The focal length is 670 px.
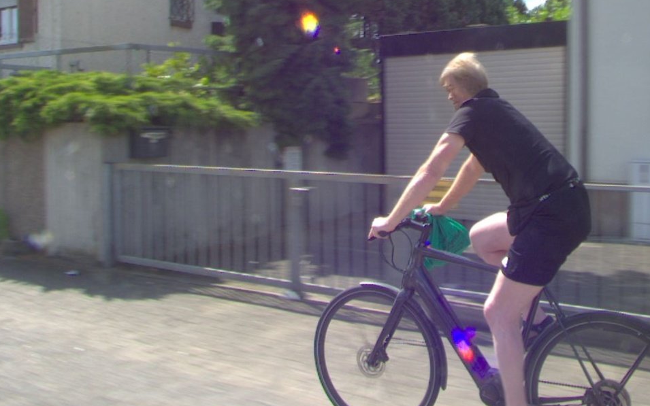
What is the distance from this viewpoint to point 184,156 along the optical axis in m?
7.76

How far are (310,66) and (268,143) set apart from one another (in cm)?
115

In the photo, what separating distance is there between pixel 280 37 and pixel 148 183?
8.43ft

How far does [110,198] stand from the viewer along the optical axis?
6937 millimetres

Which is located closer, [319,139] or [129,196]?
[129,196]

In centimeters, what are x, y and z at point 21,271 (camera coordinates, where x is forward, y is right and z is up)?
(701, -301, -63)

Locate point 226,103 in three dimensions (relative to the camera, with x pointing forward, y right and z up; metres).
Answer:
(9.17, -1.34, 1.32)

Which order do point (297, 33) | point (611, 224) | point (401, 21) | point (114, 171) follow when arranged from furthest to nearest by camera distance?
point (401, 21), point (297, 33), point (114, 171), point (611, 224)

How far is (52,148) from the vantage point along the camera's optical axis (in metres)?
7.45

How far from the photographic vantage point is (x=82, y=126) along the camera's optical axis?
23.3ft

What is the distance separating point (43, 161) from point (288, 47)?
315cm

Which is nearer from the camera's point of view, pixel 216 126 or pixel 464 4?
pixel 216 126

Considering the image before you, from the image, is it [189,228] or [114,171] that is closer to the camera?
[114,171]

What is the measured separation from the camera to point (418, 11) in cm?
1781

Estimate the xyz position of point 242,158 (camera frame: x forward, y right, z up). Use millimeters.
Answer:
(8545, -1034, 553)

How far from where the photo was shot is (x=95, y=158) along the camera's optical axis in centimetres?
700

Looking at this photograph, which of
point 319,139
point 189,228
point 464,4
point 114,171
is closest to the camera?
point 114,171

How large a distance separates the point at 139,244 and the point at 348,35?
4397mm

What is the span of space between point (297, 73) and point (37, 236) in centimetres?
365

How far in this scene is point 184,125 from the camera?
7.61 m

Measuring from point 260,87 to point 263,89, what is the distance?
5cm

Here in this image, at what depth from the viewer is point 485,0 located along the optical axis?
2030 centimetres

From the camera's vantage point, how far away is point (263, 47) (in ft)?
28.3
